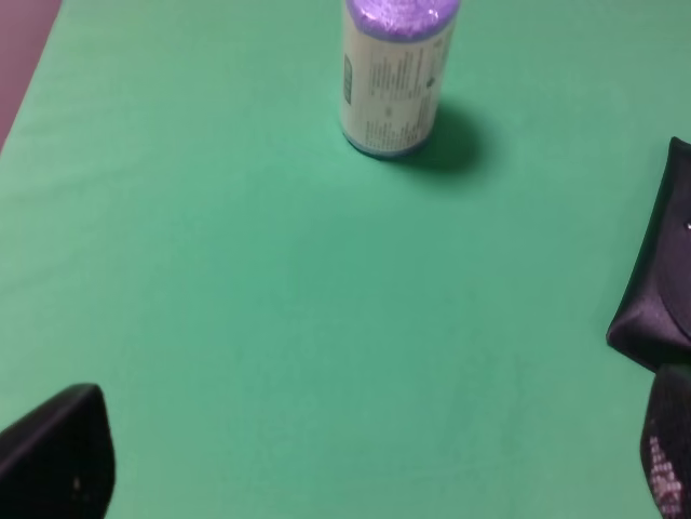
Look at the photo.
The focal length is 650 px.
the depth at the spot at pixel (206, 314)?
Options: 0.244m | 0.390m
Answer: 0.390m
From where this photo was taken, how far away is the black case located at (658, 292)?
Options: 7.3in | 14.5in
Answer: 14.5in
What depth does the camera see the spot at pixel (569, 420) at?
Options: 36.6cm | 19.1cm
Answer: 36.6cm
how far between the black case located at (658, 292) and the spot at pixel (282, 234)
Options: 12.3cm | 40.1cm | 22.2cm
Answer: 22.2cm
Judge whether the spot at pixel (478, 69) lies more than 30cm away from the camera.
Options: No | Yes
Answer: Yes
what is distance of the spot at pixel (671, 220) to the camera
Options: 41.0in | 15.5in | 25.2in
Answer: 15.5in
